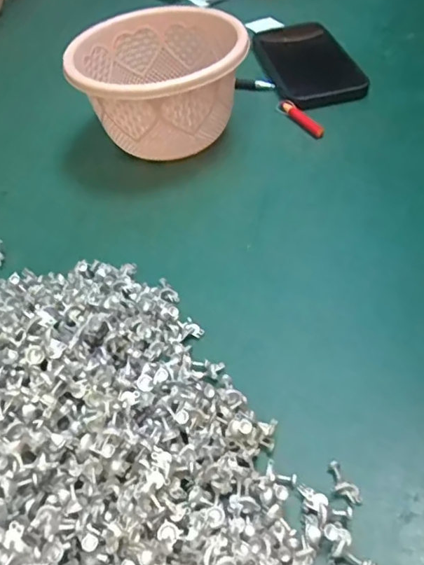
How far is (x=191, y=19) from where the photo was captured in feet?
1.488

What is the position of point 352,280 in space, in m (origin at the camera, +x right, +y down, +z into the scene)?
(0.091, -0.002, 0.347)

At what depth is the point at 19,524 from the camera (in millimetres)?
240

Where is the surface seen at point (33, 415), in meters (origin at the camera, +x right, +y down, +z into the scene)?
(-0.083, 0.062, 0.255)

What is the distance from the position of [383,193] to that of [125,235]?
0.647 feet

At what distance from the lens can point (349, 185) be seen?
40.9cm

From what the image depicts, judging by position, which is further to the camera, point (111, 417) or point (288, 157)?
point (288, 157)

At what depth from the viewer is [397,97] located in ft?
1.596

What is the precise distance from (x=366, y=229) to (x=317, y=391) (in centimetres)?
13.5

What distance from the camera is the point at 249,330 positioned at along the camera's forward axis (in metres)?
0.329

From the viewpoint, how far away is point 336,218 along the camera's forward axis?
0.388m

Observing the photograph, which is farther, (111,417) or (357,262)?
(357,262)

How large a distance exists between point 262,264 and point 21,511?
203mm

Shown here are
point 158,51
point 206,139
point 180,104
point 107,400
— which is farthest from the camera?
point 158,51

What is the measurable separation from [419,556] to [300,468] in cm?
6.1

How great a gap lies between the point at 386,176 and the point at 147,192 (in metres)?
0.191

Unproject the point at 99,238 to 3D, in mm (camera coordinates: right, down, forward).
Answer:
(-84, -34, 398)

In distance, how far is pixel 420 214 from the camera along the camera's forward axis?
1.241ft

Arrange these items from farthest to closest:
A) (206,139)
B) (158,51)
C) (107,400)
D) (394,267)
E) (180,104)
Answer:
(158,51)
(206,139)
(180,104)
(394,267)
(107,400)

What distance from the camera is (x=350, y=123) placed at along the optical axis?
1.522 feet

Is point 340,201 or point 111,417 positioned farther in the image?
point 340,201

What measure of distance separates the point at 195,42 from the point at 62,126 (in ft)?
0.495

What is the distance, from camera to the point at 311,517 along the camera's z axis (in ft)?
0.829
